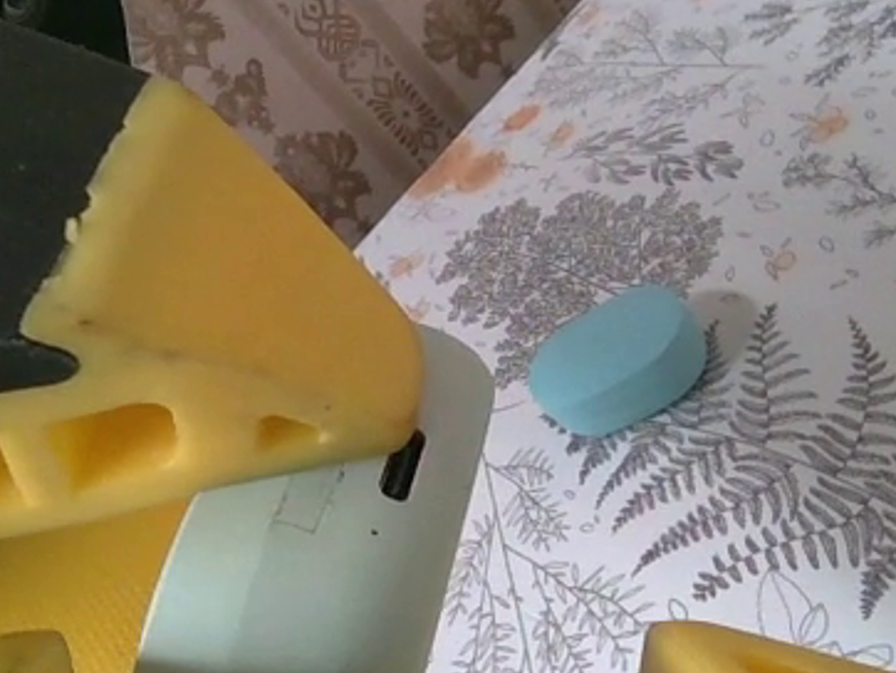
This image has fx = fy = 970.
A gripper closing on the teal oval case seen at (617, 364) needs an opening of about 5.7 centimetres.
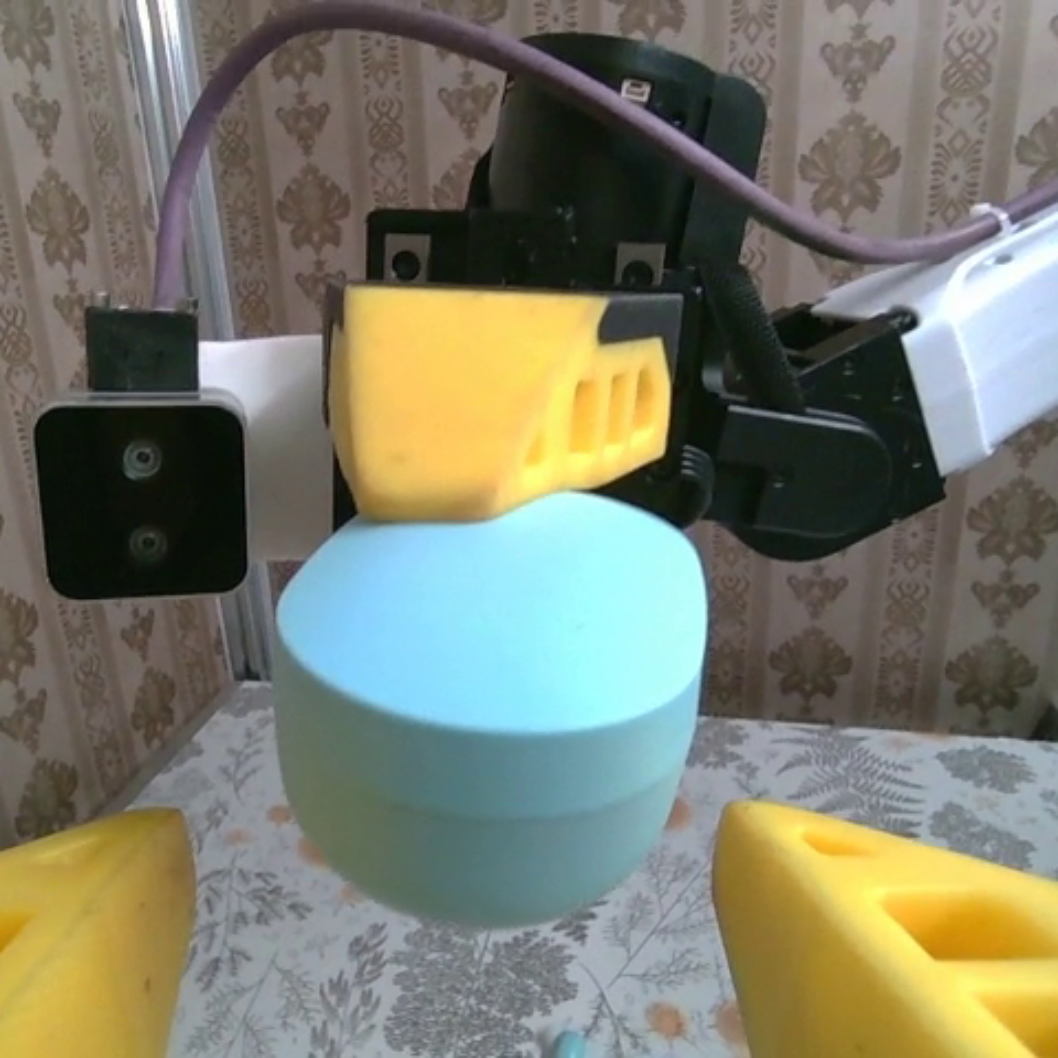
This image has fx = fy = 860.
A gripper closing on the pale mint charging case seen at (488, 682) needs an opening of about 3.6 centimetres.
